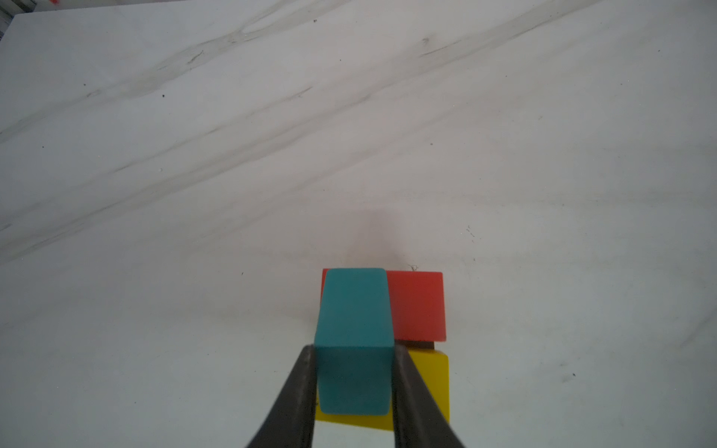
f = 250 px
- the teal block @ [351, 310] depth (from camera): 4.1 in
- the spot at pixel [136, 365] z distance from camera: 7.2 in
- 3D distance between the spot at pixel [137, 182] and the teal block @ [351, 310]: 9.5 in
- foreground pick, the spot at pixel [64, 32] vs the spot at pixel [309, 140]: the spot at pixel [309, 140]
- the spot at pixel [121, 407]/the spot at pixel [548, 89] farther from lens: the spot at pixel [548, 89]
